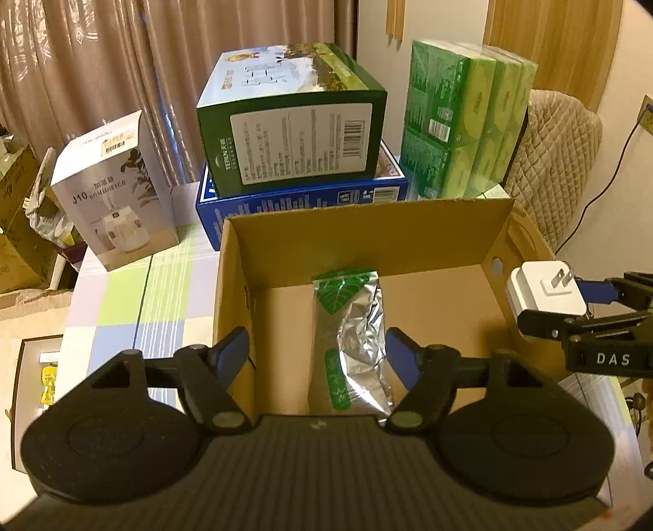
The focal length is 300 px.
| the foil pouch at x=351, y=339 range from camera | 29.7 cm |
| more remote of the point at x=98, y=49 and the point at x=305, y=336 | The point at x=98, y=49 |
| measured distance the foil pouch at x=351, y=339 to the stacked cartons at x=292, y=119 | 23.4 cm |
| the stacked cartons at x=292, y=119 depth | 29.4 cm |
